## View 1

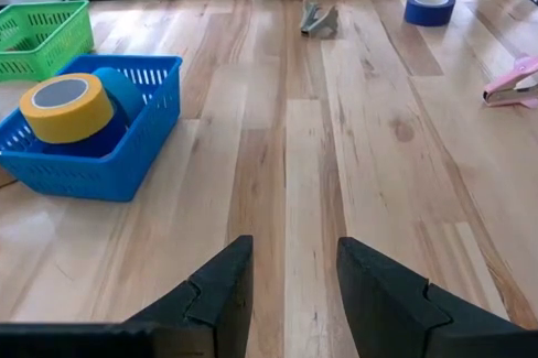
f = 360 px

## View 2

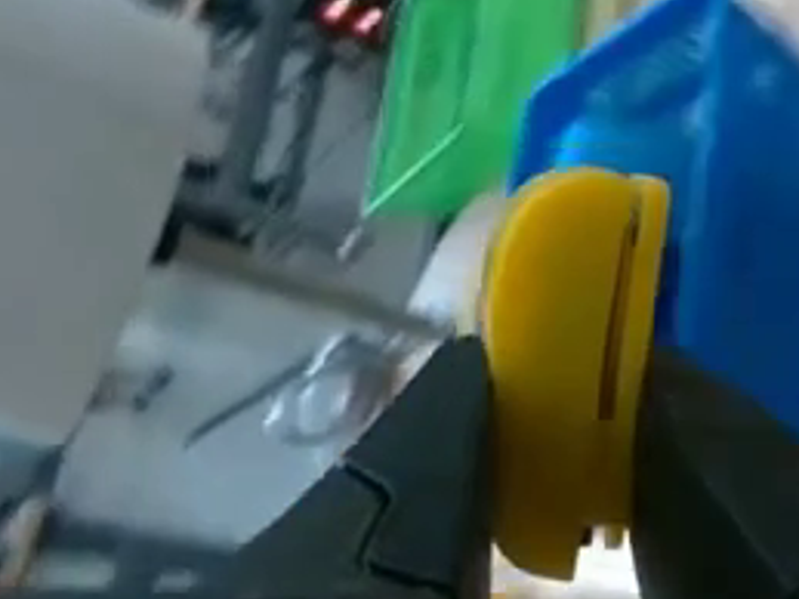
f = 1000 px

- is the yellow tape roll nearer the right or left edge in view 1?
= left
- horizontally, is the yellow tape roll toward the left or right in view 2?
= right
